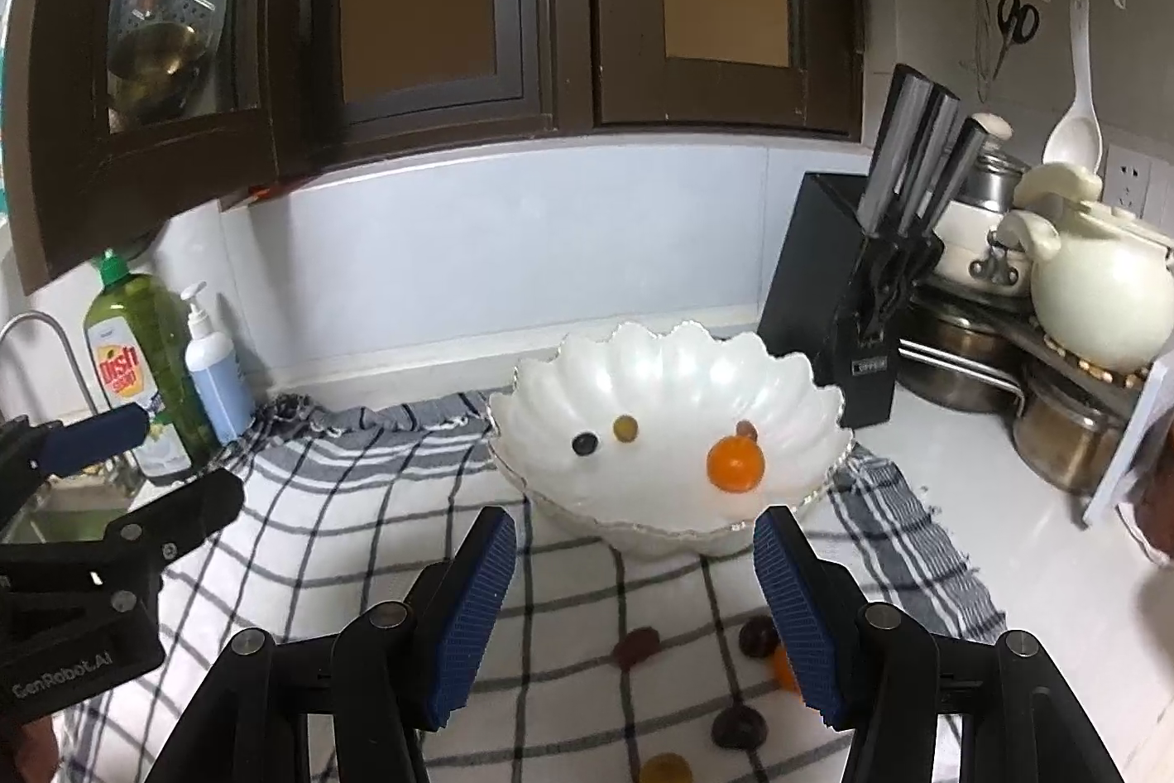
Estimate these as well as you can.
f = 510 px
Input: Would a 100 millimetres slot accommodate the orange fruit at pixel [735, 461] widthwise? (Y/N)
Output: Y
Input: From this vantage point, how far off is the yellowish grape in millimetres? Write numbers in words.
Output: one hundred ninety-one millimetres
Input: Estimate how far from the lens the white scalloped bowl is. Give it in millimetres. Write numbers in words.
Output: four hundred forty-two millimetres
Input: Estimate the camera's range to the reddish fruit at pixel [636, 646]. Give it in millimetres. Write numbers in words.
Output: two hundred sixty-eight millimetres
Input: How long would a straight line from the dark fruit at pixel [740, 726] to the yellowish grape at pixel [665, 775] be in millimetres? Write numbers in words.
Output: forty-six millimetres
